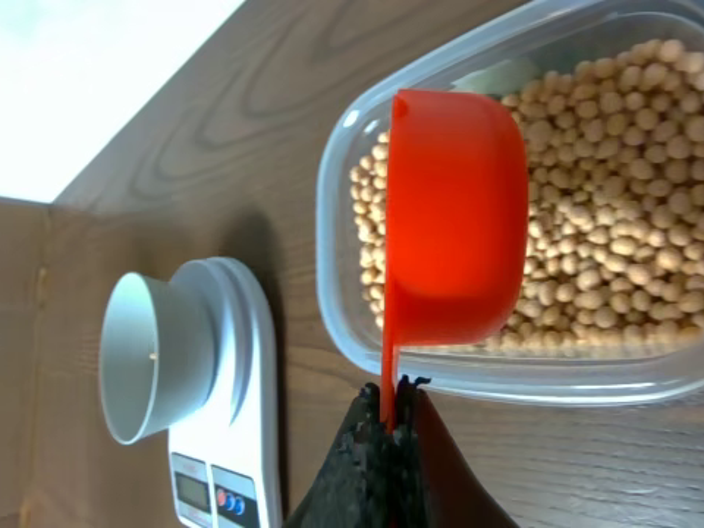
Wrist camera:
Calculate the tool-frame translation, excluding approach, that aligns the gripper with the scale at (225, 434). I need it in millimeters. 116 millimeters left, 194 millimeters down
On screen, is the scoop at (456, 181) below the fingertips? no
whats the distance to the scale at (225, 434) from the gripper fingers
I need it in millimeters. 299 millimeters
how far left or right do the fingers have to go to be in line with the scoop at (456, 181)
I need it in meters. 0.016 meters right
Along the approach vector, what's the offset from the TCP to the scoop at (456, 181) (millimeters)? 22 millimeters
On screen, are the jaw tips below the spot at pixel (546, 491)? no
